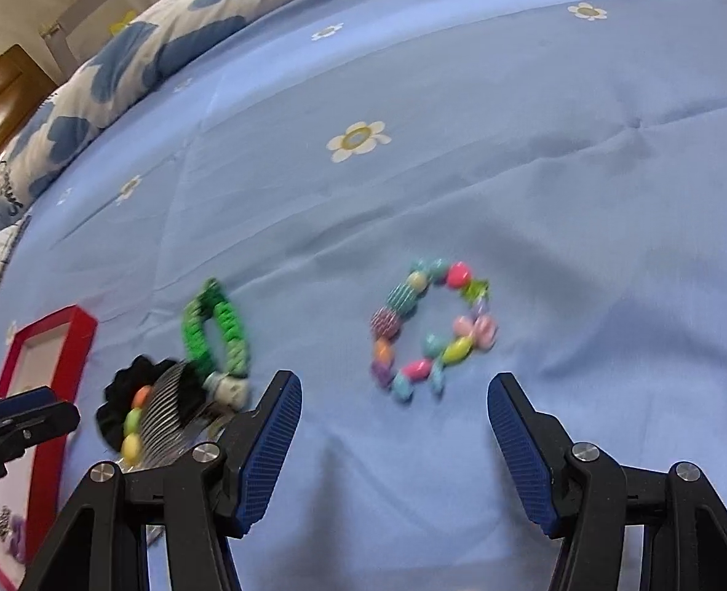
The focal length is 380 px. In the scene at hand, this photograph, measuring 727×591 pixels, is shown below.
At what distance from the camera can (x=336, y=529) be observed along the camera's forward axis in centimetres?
13.2

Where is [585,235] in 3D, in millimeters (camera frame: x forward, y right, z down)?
(156, 105, -28)

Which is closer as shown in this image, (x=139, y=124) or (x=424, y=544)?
(x=424, y=544)

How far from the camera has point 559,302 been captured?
0.146 m

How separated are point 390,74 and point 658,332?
0.994ft

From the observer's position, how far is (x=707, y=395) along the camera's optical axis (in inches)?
3.79

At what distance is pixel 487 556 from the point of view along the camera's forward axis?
0.104 m

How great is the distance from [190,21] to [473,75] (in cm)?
67.1

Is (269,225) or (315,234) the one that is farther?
(269,225)

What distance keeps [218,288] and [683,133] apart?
0.316 metres

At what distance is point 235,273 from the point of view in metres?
0.237

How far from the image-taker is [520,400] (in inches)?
3.79

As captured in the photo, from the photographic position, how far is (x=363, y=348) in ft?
0.570

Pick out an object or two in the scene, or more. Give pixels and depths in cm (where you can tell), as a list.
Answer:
- blue flowered bedsheet (568, 166): 18.1 cm
- colourful bead bracelet (430, 329)

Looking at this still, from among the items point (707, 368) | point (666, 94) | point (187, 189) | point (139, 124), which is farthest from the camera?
point (139, 124)

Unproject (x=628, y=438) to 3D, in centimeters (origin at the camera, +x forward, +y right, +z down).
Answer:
(10.5, 9.5, 5.3)

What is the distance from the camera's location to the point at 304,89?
0.347 meters

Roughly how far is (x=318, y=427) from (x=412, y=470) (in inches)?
1.85
